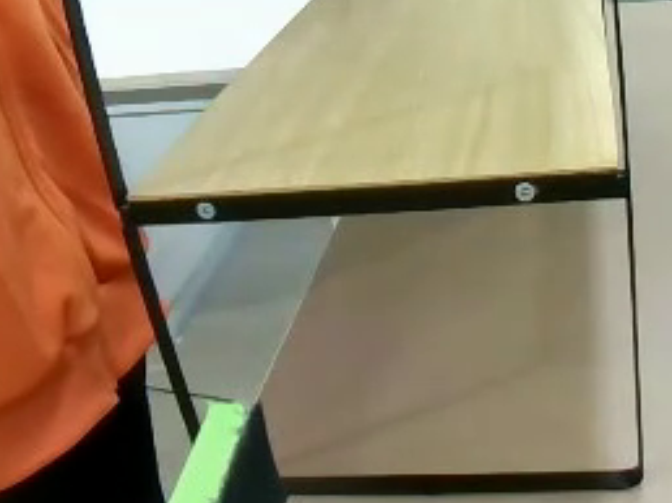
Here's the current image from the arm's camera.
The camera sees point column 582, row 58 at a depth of 17.2 inches.
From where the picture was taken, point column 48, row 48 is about 26.7 inches away.
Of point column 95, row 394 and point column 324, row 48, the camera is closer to point column 324, row 48.
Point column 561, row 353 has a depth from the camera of 20.1 inches.
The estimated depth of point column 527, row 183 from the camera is 13.4 inches.
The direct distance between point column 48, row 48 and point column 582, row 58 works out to 16.5 inches.
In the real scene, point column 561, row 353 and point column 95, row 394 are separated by 13.6 inches, point to point.
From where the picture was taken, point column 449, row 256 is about 24.5 inches away.
